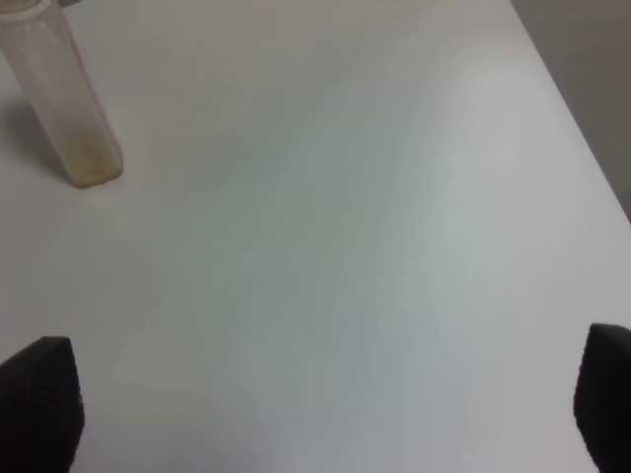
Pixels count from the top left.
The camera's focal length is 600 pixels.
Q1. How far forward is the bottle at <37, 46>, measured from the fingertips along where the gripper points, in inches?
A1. 11.1

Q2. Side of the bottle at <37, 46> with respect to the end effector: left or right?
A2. left

